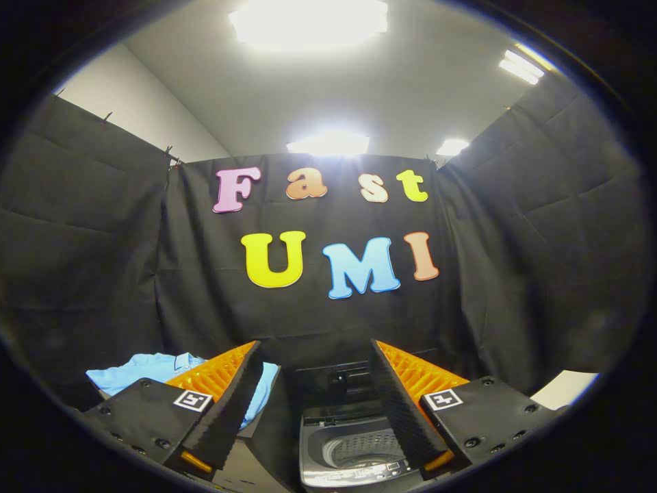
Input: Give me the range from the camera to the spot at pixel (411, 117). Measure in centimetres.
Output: 224.0
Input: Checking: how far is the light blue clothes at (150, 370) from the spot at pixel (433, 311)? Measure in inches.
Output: 48.4
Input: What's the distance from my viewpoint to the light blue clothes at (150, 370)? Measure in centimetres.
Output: 29.0
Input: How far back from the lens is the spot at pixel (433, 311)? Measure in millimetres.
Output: 1061
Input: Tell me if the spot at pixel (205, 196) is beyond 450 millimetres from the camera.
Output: yes
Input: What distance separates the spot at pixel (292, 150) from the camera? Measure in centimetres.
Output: 264.9
